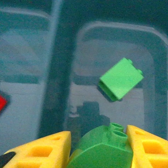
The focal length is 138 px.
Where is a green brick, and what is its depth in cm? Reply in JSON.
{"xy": [100, 150], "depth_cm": 6.6}
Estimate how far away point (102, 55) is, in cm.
19.4
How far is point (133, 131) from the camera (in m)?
0.083
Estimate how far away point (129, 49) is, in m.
0.196
